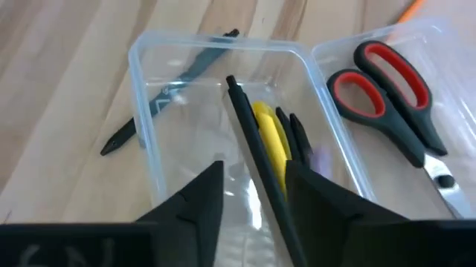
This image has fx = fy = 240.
**Question:** Before approaching the red-handled scissors at (390, 96), how far must I move horizontally and vertically to be lined up, in cm?
**Answer:** Right by 11 cm, up by 2 cm.

**Question:** What is the depth gap between the gripper fingertips and the black pen at (248, 122), along the approach direction only, in cm?
**Answer:** About 6 cm.

**Question:** Determine the axial distance between the fingertips and the red-handled scissors at (390, 96). I need it in cm.
**Answer:** About 9 cm.

